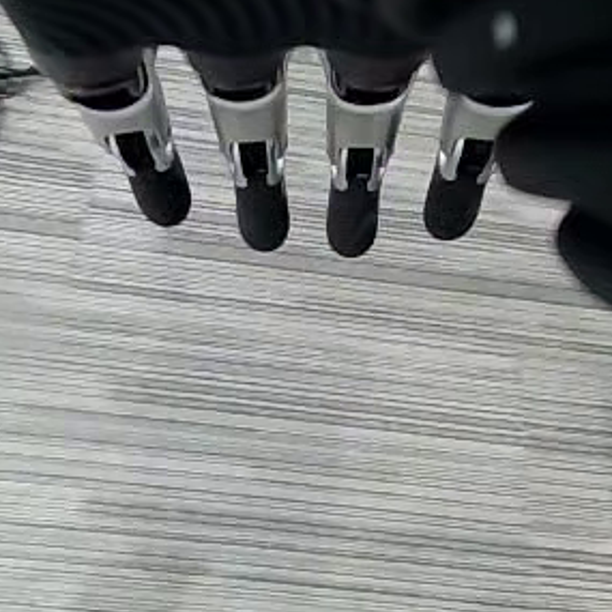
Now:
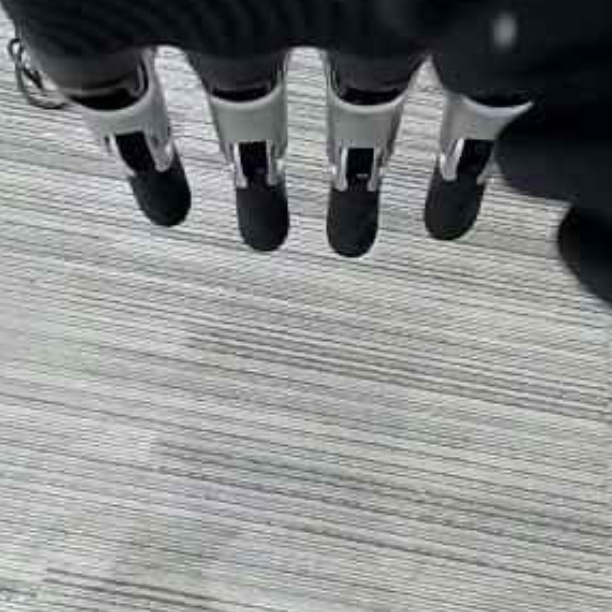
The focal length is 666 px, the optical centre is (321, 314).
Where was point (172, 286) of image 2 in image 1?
[94, 339]
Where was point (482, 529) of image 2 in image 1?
[413, 560]
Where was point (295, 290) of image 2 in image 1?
[219, 336]
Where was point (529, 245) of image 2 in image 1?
[443, 279]
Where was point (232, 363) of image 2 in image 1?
[161, 414]
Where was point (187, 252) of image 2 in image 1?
[108, 303]
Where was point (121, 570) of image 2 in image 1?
out of view
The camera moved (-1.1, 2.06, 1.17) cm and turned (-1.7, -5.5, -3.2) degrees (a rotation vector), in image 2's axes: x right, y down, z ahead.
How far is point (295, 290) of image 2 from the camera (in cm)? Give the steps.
Same point in image 1: (219, 336)
Lens distortion: small
Corrected for the turn = (219, 336) rotated by (1.7, 5.5, 3.2) degrees = (283, 312)
Parallax in y = 312 − 290 = 22 px
Pixels from centre = 312 − 314 = -2 px
Depth = (focal length × move down − pixels from centre × move ahead) ÷ parallax = (666 × 2.06 − (-2) × 1.17) ÷ 22 = (1371.96 − (-2.34)) ÷ 22 = 1374.3 ÷ 22 = 62.5 cm
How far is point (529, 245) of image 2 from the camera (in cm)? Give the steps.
Same point in image 1: (443, 279)
Lens distortion: small
Corrected for the turn = (443, 279) rotated by (1.7, 5.5, 3.2) degrees = (513, 267)
Parallax in y = 267 − 245 = 22 px
Pixels from centre = 267 − 314 = -47 px
Depth = (focal length × move down − pixels from centre × move ahead) ÷ parallax = (666 × 2.06 − (-47) × 1.17) ÷ 22 = (1371.96 − (-54.99)) ÷ 22 = 1426.95 ÷ 22 = 64.9 cm
